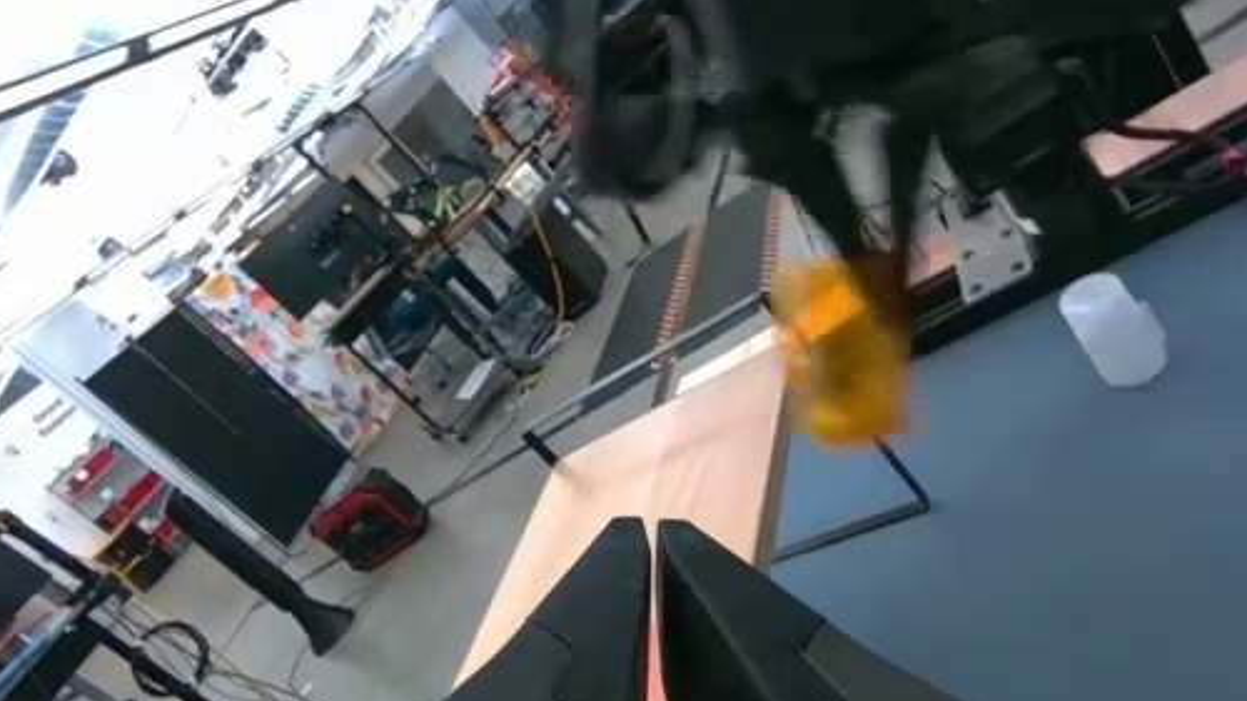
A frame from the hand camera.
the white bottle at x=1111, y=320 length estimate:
2.7 inches
